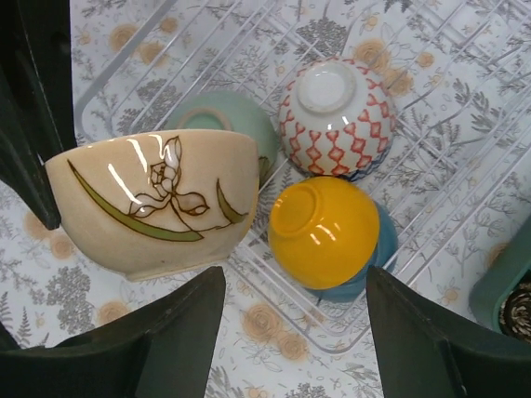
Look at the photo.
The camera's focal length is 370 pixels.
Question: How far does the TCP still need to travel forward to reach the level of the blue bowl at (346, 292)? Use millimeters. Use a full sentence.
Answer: The forward distance from the fingertips along the gripper's pointing direction to the blue bowl at (346, 292) is 91 millimeters.

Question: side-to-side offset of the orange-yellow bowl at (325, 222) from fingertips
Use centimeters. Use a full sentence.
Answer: The horizontal offset in the image from the tool tip to the orange-yellow bowl at (325, 222) is 2.4 centimeters right.

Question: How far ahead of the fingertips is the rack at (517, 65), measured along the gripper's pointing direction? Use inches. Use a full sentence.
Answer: Measured along the approach axis, the fingertips are short of the rack at (517, 65) by 11.9 inches.

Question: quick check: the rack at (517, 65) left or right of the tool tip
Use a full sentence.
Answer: The lateral correction needed for the rack at (517, 65) is to the right.

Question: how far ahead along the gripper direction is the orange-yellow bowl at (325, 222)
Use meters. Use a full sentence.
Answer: Along the tool axis, the orange-yellow bowl at (325, 222) sits beyond the tool tip by 0.120 meters.

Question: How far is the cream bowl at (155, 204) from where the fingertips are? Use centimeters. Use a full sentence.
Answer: The Euclidean distance from the gripper fingertips to the cream bowl at (155, 204) is 7.0 centimeters.

